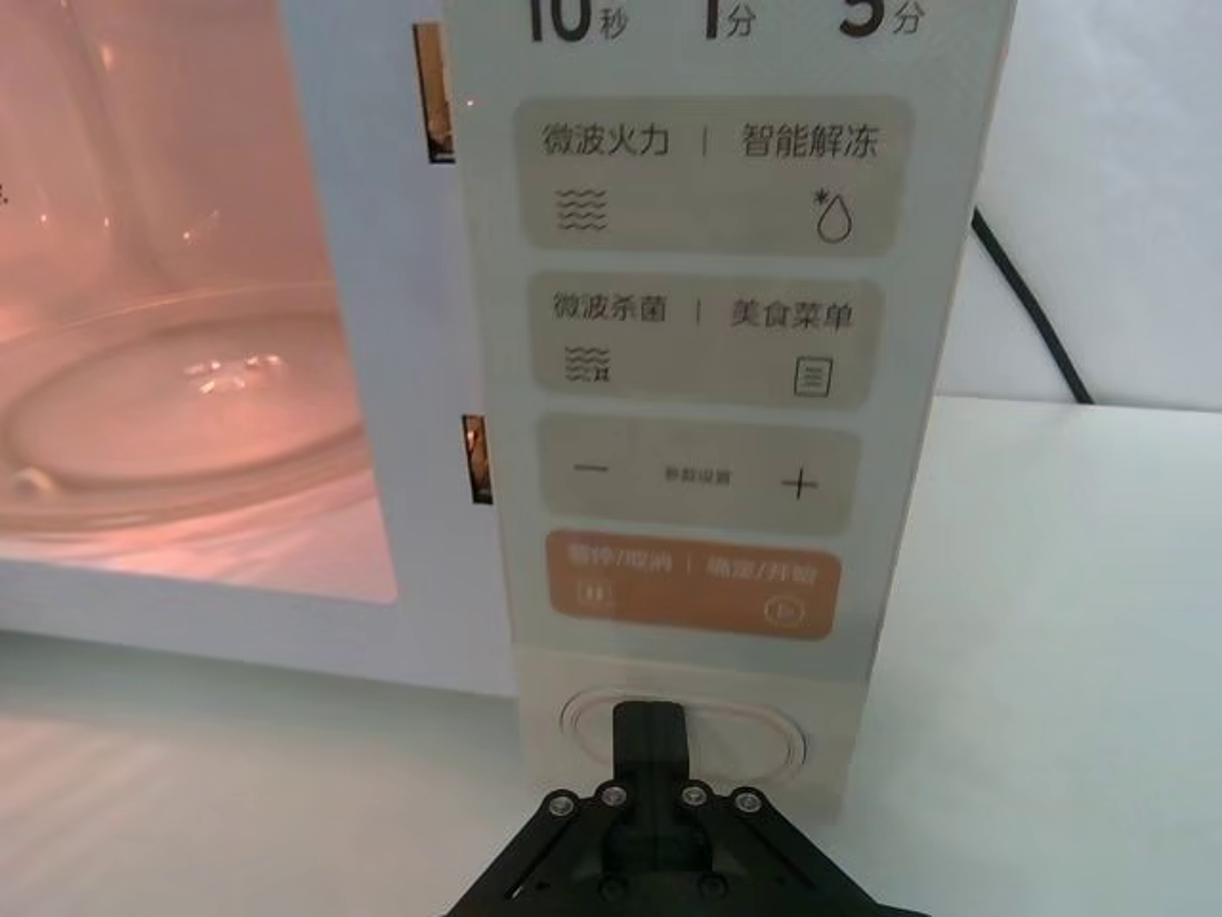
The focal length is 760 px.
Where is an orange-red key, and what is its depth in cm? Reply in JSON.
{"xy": [692, 587], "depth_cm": 15.7}
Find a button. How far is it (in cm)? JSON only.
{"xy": [741, 742], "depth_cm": 17.9}
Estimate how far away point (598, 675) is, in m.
0.176
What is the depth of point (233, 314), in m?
0.412
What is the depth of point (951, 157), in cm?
10.9
